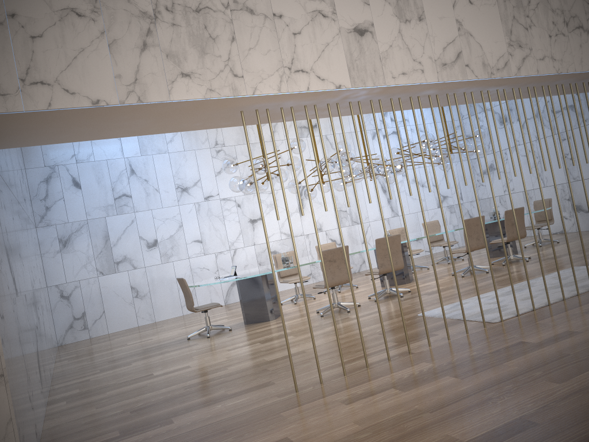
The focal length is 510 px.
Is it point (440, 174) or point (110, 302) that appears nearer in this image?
point (110, 302)

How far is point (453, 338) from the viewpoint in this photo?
507 cm

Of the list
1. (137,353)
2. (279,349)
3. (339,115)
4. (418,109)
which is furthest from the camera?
(418,109)

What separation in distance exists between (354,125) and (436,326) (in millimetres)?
2480

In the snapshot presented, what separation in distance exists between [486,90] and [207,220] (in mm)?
7699

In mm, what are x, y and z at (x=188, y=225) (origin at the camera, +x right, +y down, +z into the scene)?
(-2460, 101, 11889)

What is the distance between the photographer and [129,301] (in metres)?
11.2

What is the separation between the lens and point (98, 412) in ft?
16.1

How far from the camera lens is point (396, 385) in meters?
4.01

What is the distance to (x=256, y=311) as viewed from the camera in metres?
8.45

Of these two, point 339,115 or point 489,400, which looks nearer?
point 489,400

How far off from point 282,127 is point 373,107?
8350mm

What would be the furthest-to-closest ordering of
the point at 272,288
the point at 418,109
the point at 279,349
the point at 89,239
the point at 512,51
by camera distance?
the point at 418,109 → the point at 89,239 → the point at 272,288 → the point at 279,349 → the point at 512,51

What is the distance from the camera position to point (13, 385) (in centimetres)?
345

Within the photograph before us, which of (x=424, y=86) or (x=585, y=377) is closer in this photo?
(x=585, y=377)

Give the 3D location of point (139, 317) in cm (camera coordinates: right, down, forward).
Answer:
(-342, 214, 1124)

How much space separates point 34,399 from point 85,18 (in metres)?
3.28

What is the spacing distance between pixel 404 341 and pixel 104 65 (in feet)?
12.6

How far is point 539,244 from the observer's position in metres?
11.7

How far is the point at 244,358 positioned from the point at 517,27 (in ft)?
15.7

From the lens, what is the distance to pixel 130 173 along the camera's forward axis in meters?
11.5

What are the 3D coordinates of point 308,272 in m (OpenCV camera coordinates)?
(0.36, 1.31, 12.98)

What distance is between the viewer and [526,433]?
9.17 feet
